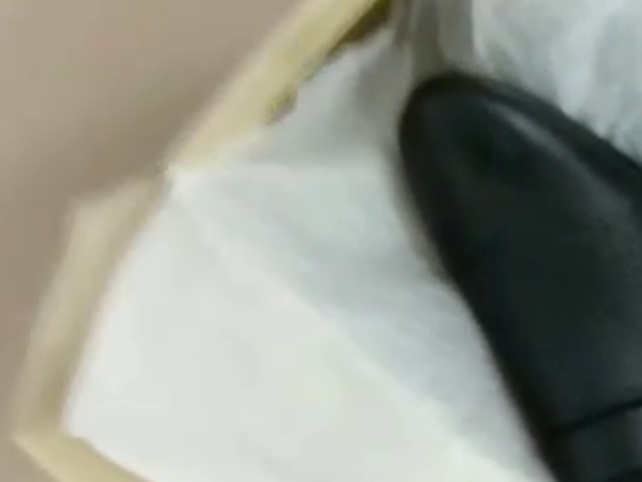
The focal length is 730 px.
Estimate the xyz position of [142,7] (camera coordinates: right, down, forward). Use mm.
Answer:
(-92, -120, 357)

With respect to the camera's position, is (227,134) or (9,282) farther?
(9,282)

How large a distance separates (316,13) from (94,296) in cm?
14.5

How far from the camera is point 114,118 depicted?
1.221 feet

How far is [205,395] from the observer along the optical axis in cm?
31.6

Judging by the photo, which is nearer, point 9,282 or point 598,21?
point 598,21

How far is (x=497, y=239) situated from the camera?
0.264 meters

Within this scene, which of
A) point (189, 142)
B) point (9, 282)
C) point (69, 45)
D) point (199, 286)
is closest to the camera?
point (189, 142)

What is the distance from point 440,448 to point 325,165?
0.111 meters

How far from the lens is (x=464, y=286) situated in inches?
10.98

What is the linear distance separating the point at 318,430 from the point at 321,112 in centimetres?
12.4

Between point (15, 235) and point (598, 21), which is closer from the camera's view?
point (598, 21)

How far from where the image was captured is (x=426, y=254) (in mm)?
284

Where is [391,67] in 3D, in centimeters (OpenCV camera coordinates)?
(2.8, -7.1, 29.6)

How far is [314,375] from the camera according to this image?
0.267 meters

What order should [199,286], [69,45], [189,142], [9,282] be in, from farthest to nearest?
[9,282], [69,45], [199,286], [189,142]

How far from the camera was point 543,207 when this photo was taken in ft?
0.839

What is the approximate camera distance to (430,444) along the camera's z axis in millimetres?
256

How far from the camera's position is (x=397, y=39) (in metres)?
0.299

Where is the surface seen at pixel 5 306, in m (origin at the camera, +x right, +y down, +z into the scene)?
(-0.187, 0.035, 0.407)

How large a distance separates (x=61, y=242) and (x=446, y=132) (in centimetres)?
23.1

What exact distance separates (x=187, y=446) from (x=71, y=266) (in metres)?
0.134

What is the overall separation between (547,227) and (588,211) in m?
0.016
